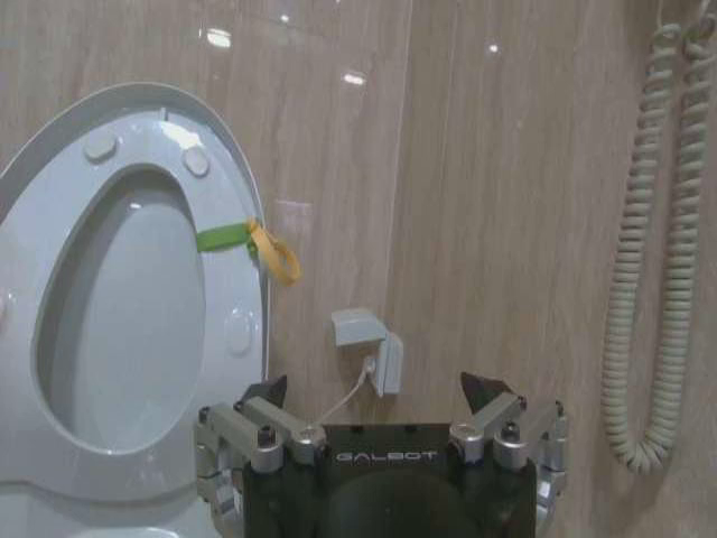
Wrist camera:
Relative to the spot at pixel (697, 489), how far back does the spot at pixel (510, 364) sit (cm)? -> 20.3 cm
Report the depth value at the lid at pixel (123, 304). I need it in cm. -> 53.4 cm
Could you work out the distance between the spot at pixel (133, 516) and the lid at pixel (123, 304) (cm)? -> 22.2 cm
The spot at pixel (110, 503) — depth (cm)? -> 45.5 cm
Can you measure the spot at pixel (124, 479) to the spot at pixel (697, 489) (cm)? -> 58.2 cm
